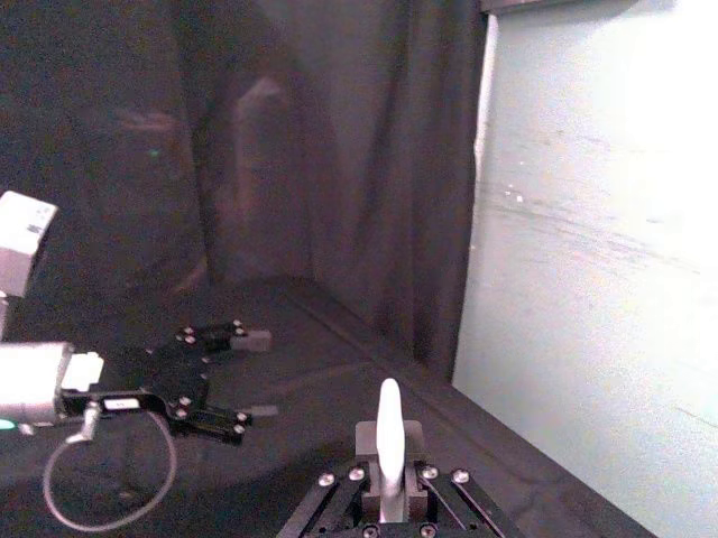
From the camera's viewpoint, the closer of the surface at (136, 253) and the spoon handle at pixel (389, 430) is the spoon handle at pixel (389, 430).
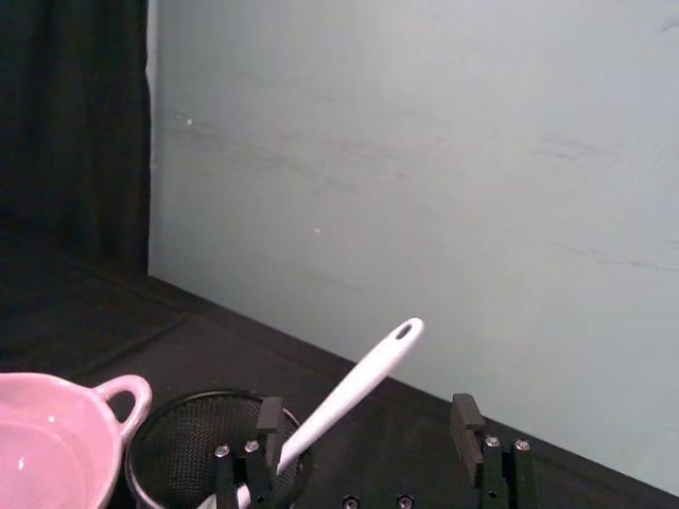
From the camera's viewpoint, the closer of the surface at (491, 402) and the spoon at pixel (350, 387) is the spoon at pixel (350, 387).
